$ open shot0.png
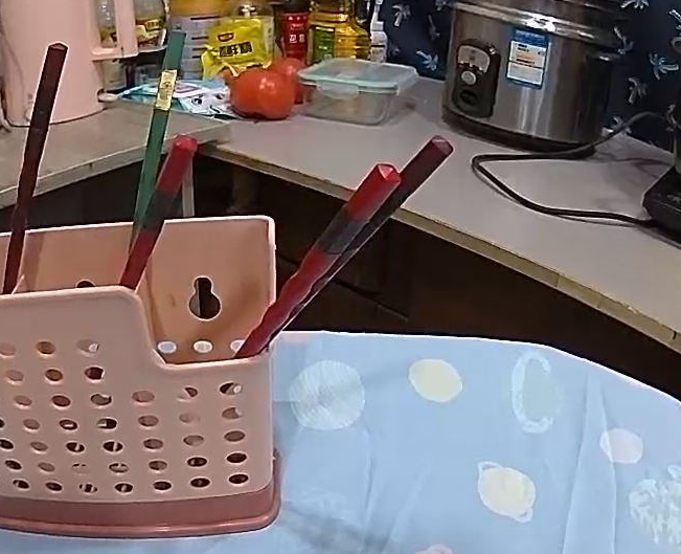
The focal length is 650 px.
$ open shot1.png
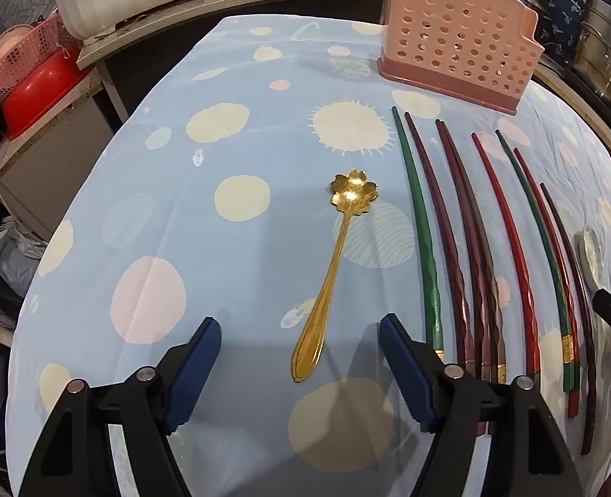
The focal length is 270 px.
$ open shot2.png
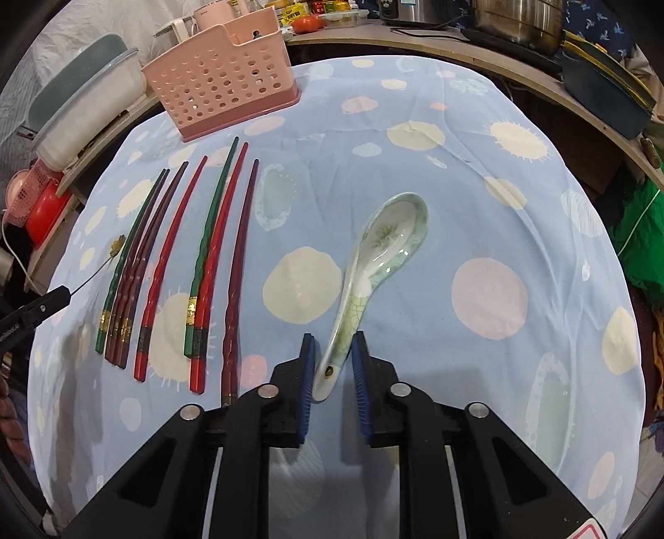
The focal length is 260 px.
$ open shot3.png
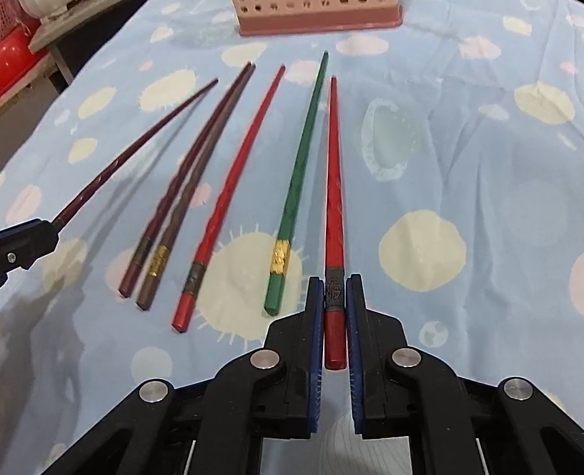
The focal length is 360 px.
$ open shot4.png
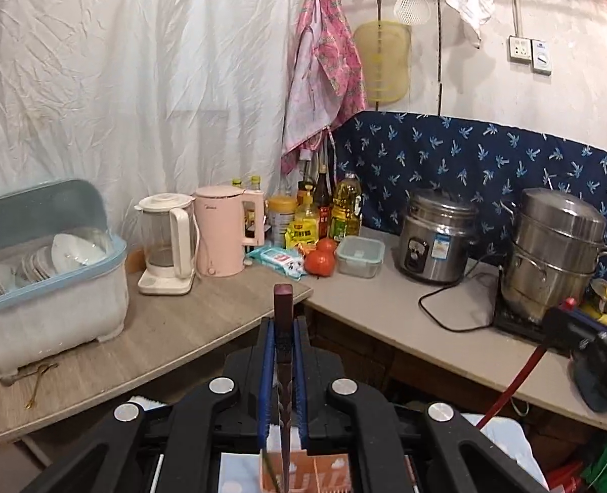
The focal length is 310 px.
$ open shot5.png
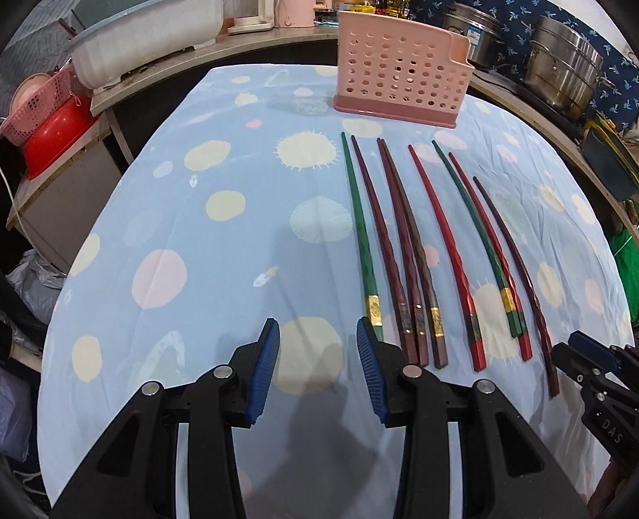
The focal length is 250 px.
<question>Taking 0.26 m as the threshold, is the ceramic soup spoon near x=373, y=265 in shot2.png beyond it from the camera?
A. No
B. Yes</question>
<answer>A</answer>
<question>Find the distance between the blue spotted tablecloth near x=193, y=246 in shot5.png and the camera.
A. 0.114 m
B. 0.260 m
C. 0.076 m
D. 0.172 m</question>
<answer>D</answer>
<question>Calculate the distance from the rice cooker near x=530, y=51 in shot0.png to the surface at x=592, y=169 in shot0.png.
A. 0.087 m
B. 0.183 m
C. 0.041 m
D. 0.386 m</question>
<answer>B</answer>
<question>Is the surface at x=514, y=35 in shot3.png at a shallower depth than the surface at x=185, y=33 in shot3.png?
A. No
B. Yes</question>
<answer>B</answer>
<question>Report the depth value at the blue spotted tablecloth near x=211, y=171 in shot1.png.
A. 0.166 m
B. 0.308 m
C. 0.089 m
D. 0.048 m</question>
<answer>A</answer>
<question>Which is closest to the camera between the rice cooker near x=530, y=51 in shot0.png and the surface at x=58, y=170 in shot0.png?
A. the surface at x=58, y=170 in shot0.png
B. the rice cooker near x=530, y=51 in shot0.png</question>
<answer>A</answer>
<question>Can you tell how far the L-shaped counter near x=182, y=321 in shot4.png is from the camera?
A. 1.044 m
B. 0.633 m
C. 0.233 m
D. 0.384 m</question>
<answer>B</answer>
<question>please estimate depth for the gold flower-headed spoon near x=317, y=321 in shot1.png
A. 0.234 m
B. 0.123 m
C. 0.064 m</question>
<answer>B</answer>
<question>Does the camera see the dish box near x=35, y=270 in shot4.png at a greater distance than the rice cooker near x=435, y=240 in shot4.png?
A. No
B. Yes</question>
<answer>A</answer>
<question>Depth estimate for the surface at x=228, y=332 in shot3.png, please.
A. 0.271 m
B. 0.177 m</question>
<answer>B</answer>
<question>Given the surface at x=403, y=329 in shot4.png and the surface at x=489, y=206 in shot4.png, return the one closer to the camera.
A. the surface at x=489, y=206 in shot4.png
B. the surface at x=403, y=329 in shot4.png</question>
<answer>B</answer>
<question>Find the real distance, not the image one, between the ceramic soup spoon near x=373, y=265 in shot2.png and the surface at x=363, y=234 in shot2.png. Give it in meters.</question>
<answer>0.018 m</answer>
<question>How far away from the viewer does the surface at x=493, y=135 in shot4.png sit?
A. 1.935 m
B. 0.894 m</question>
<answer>B</answer>
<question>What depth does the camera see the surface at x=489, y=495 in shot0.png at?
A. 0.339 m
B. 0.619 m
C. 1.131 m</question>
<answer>A</answer>
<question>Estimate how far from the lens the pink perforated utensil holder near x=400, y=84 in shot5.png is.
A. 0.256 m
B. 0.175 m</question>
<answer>A</answer>
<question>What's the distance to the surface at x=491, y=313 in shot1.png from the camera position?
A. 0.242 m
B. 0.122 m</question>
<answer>B</answer>
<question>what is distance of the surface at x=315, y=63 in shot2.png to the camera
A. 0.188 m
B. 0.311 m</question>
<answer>B</answer>
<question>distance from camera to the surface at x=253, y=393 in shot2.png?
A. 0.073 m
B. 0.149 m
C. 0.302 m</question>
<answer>A</answer>
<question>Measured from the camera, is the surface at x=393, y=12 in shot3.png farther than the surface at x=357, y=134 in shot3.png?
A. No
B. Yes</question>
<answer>B</answer>
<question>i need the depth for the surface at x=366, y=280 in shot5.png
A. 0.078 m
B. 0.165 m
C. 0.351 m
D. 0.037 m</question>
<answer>B</answer>
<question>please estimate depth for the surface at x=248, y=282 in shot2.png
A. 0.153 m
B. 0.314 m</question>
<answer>A</answer>
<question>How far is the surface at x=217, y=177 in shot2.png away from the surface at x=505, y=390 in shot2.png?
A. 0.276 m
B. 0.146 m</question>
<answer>A</answer>
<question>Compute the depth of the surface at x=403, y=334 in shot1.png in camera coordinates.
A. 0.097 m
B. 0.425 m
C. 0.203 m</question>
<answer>A</answer>
